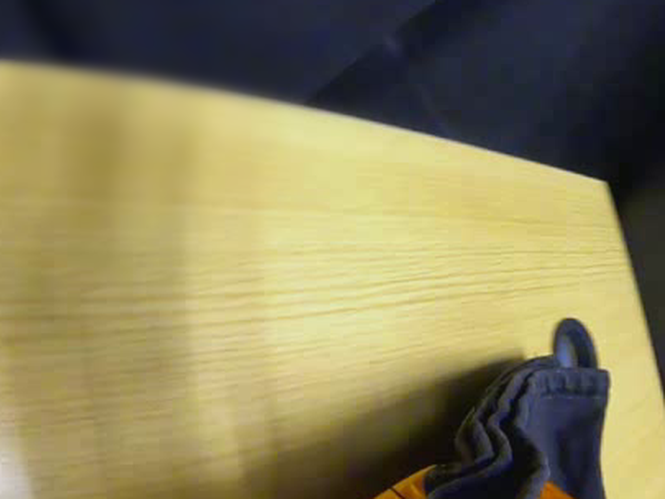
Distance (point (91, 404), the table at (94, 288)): 3.4 centimeters
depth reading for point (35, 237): 12.4 centimeters
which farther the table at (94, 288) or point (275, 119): point (275, 119)
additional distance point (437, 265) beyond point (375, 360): 3.7 centimeters
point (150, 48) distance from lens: 48.6 centimeters
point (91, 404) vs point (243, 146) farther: point (243, 146)
